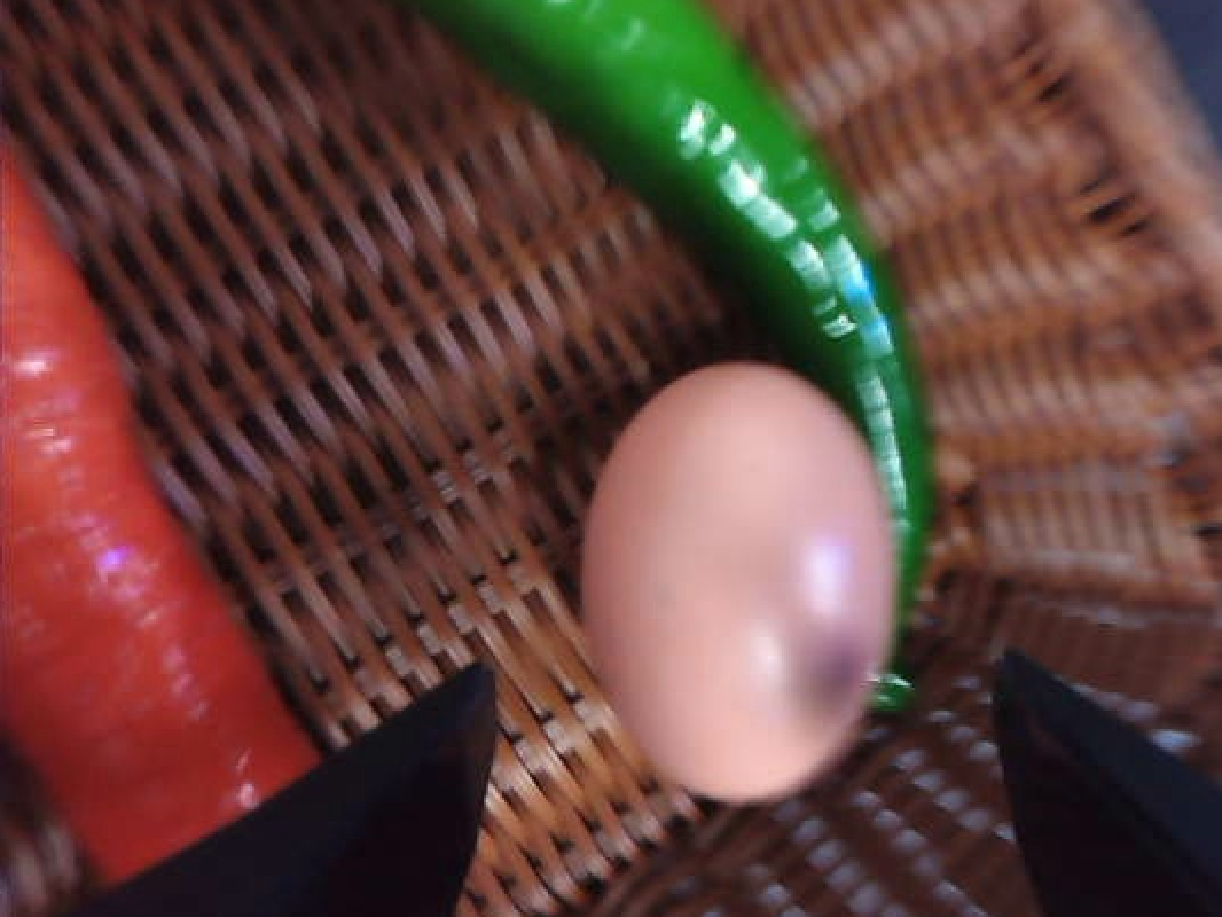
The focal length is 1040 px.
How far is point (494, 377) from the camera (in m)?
0.162
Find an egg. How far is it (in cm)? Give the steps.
Position in the image: (739, 533)
Opposite edges: (738, 363), (738, 801)
Apparent span = 801 - 363 = 438 px
Actual span ≈ 5.8 cm
Depth = focal length × actual span / apparent span = 1040 × 5.8 / 438 = 13.8 cm
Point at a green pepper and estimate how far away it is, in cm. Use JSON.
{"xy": [565, 10], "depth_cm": 13.7}
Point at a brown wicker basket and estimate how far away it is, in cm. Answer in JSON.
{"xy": [393, 310], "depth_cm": 15.7}
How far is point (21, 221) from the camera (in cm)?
11.8
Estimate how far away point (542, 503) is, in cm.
16.5
